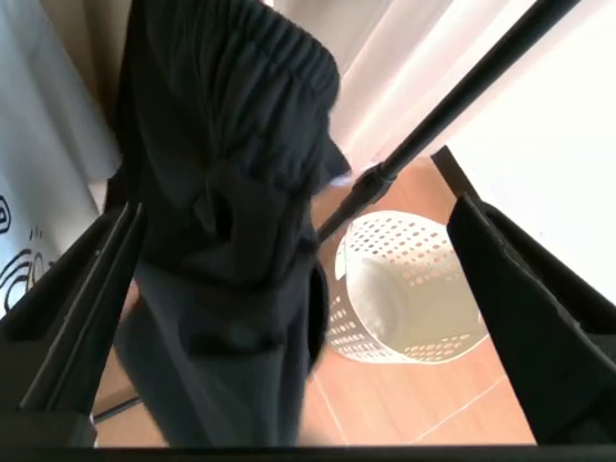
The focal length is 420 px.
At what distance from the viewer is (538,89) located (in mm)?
1311

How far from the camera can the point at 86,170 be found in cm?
44.5

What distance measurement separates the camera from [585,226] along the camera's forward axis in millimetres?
1321

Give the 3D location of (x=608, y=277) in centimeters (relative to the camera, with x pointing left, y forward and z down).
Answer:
(-87.9, 131.6, 13.8)

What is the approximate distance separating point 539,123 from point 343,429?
1081mm

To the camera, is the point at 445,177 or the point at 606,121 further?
the point at 445,177

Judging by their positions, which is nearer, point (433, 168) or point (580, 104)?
point (580, 104)

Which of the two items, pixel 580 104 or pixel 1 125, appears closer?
pixel 1 125

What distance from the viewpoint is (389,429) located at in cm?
123.0

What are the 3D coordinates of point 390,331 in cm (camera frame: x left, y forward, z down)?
(-25.9, 135.9, 32.0)

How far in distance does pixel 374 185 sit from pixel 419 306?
989 mm

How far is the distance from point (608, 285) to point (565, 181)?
331mm

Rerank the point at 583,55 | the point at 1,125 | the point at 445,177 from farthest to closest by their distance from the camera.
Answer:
1. the point at 445,177
2. the point at 583,55
3. the point at 1,125

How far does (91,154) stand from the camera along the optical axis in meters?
0.442

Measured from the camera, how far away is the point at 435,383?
1346 millimetres

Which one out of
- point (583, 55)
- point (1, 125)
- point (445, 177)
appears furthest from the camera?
point (445, 177)

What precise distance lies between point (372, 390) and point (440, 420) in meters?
0.229

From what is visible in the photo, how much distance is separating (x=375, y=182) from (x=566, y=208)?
1141 mm

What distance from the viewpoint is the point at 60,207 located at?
0.411 m

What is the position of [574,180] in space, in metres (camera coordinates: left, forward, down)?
(-0.778, 1.308, -0.150)

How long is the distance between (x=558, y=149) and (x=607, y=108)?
0.165 metres

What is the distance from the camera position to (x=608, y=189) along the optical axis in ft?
4.068

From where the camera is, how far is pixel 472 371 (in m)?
1.406
